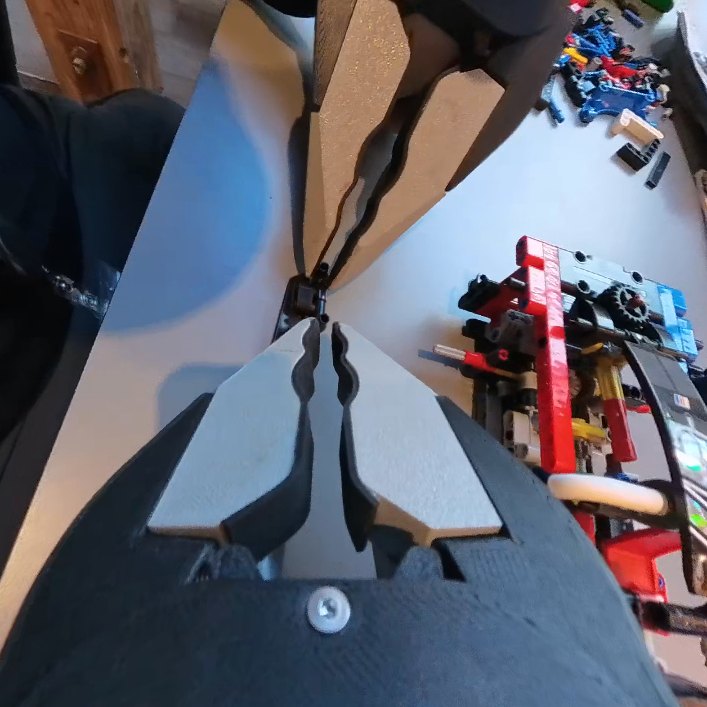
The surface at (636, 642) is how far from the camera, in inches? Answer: 2.1 in
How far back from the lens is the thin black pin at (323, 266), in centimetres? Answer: 17.1 cm
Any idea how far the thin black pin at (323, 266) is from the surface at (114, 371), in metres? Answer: 0.101 m
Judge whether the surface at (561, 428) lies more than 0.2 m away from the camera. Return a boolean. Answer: false
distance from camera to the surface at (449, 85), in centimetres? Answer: 14.3 cm
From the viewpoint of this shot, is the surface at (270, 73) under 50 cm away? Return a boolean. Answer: true
